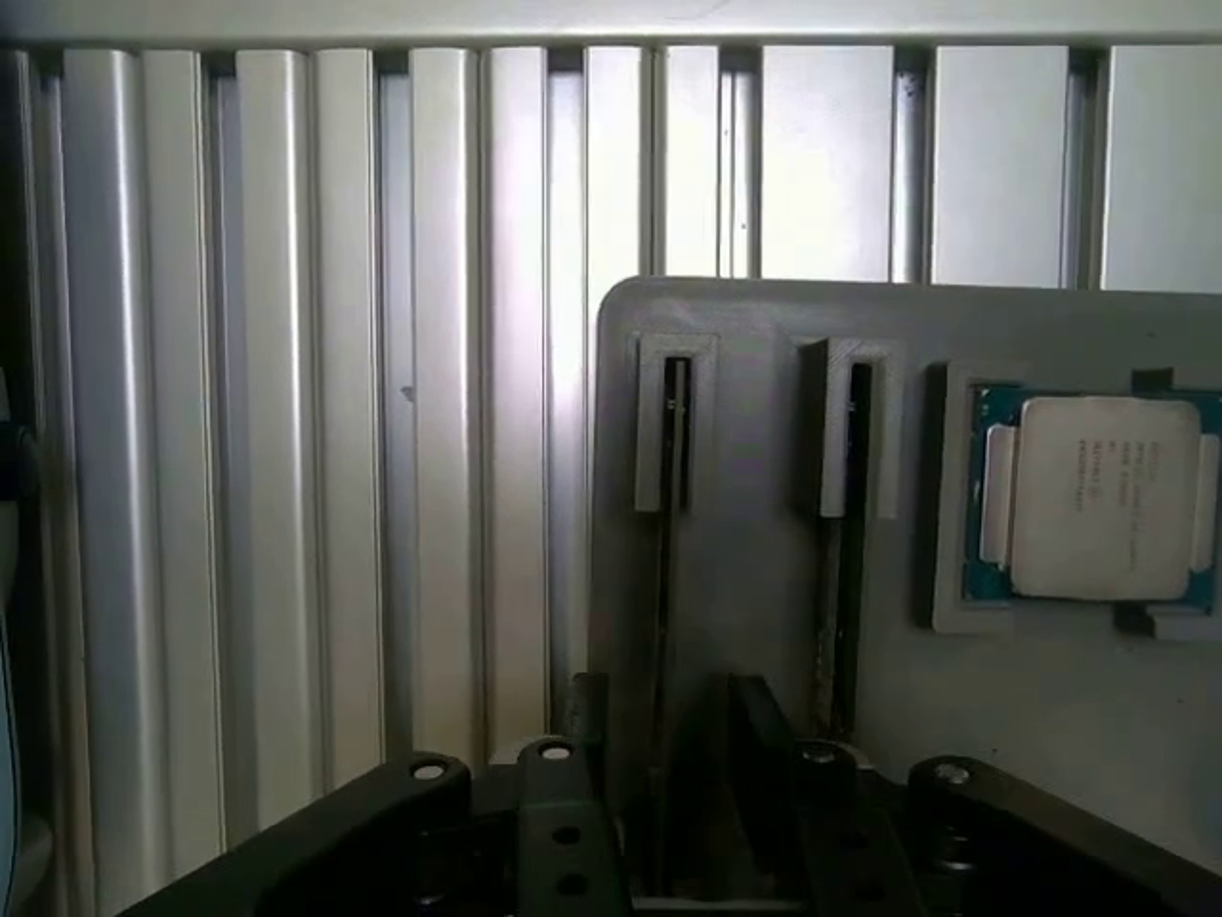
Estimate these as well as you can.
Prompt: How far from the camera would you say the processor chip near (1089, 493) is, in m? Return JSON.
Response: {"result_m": 0.154}

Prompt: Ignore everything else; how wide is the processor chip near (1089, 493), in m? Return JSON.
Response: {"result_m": 0.038}

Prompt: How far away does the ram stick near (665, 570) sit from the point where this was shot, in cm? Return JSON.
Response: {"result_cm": 16.8}

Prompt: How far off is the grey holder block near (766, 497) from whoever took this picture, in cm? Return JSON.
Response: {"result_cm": 16.9}

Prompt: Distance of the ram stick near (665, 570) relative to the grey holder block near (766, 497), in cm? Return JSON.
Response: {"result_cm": 2.8}

